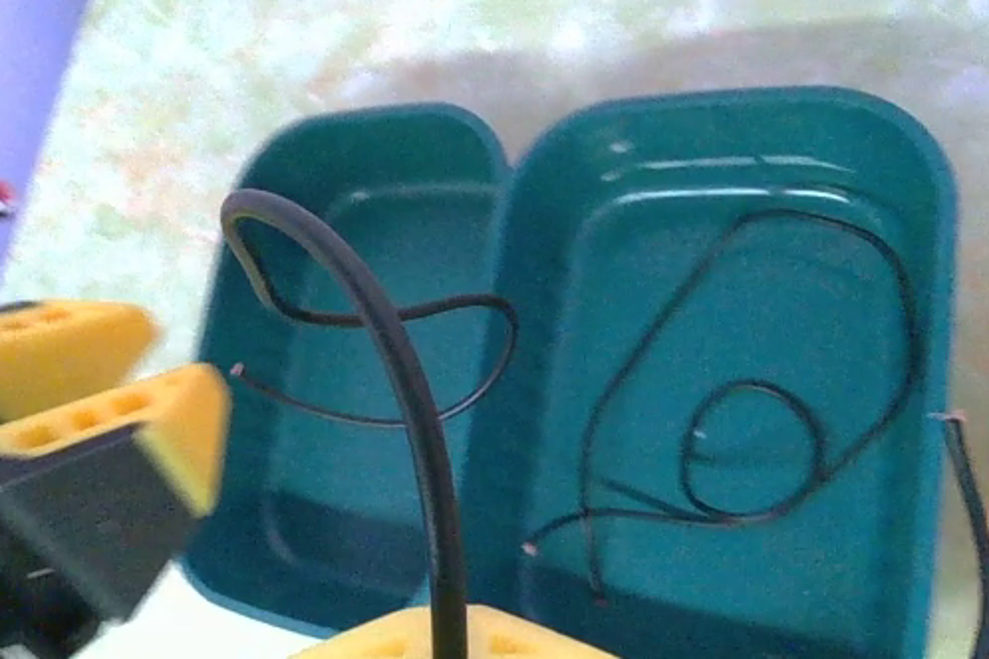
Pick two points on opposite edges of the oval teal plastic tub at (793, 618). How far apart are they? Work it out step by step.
True size ≈ 16.1 cm
Edge pixels: (480, 406), (942, 457)
Size in pixels = √((942 - 480)² + (457 - 406)²) = 465 px
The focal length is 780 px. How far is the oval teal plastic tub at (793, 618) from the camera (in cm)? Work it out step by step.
Distance = focal length · true size / size in pixels = 780 · 16.1 / 465 = 27.0 cm
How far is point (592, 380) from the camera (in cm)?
35.4
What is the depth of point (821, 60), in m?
0.340
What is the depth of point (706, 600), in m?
0.312
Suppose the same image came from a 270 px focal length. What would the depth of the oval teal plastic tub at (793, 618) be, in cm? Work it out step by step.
Distance = focal length · true size / size in pixels = 270 · 16.1 / 465 = 9.3 cm
